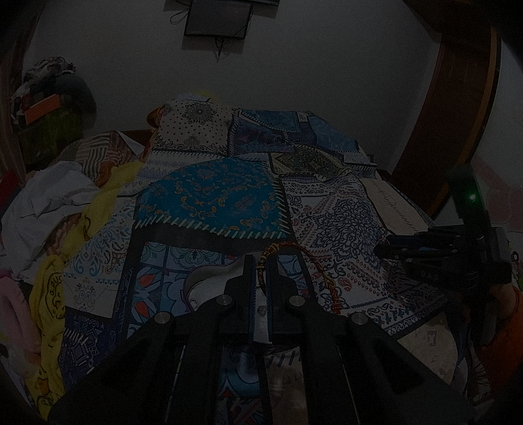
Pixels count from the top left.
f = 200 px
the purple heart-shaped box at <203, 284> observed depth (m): 0.17
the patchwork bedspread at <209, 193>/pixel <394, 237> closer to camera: pixel <394, 237>
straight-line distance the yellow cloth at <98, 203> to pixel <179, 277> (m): 0.27
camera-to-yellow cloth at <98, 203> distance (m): 0.30
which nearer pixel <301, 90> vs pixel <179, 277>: pixel <179, 277>
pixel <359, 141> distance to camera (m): 1.75
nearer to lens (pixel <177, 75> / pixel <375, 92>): pixel <177, 75>
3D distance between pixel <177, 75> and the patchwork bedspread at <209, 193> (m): 1.29
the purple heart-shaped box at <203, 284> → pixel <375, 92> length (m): 1.99
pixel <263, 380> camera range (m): 0.12
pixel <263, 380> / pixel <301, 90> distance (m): 1.63
